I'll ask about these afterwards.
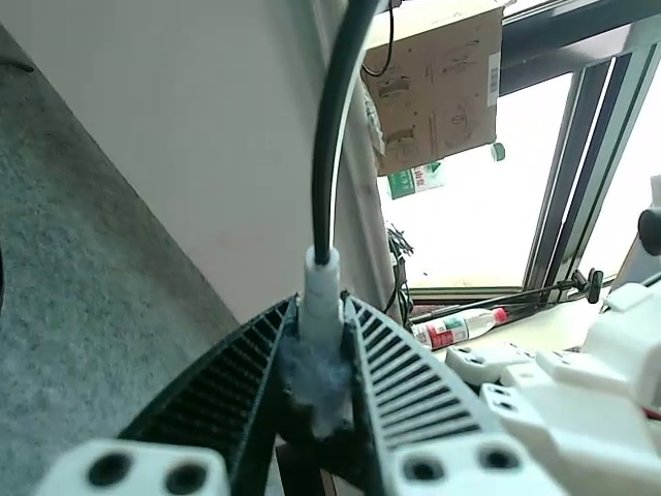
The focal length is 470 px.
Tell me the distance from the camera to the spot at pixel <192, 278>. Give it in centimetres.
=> approx. 60.1 cm
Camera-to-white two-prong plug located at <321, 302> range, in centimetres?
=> approx. 11.8 cm
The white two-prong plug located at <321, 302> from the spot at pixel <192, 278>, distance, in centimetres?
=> approx. 51.4 cm
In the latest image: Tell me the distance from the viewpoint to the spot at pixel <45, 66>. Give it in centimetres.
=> approx. 39.6 cm
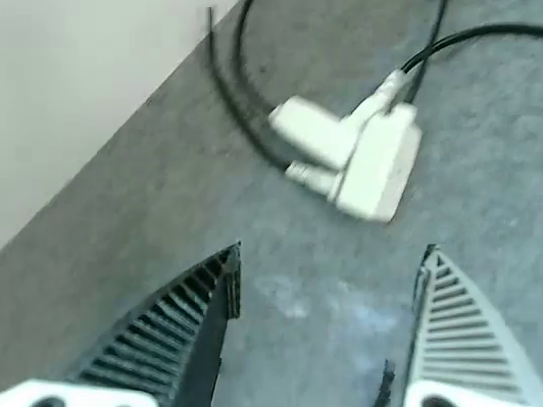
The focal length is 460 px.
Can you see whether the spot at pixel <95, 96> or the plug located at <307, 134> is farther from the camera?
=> the spot at pixel <95, 96>
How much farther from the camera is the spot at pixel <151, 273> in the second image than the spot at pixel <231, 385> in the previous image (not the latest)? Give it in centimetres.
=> 20.1 cm
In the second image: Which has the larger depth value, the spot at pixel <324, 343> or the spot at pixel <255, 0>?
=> the spot at pixel <255, 0>
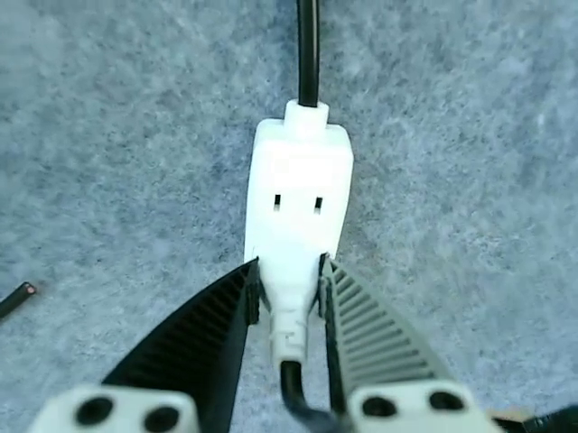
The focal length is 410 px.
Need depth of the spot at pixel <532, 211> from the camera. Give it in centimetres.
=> approx. 13.4 cm
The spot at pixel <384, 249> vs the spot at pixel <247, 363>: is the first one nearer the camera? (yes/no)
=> yes
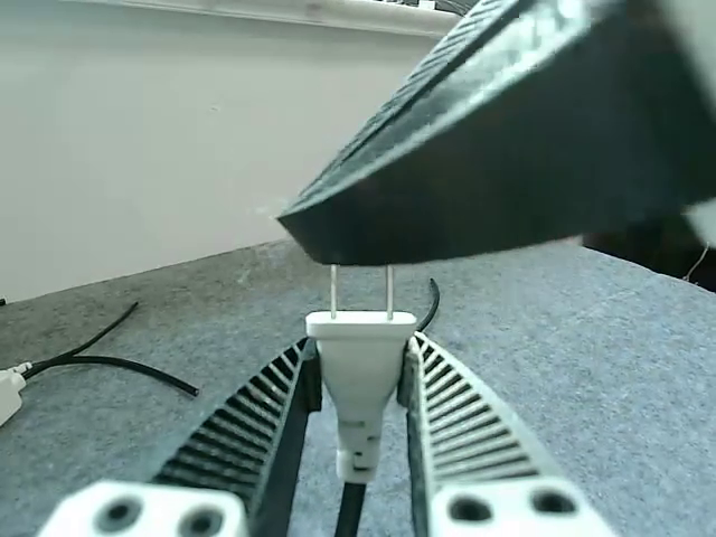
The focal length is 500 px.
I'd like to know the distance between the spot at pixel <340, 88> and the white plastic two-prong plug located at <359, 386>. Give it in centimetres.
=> approx. 49.6 cm
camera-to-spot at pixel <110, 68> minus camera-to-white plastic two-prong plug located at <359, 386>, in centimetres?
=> approx. 28.7 cm
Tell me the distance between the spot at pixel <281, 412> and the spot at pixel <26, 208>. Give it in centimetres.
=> approx. 42.2 cm
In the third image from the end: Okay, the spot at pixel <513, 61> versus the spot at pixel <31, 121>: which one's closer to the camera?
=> the spot at pixel <513, 61>
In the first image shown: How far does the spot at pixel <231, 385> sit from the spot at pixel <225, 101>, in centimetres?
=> approx. 42.0 cm
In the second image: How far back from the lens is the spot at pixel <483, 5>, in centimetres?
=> approx. 22.7 cm
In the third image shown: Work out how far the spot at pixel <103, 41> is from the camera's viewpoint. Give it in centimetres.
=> approx. 9.1 cm
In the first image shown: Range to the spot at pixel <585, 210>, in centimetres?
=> approx. 169.4 cm
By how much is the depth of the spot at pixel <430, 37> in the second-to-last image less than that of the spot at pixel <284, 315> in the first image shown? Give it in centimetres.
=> 3.1 cm
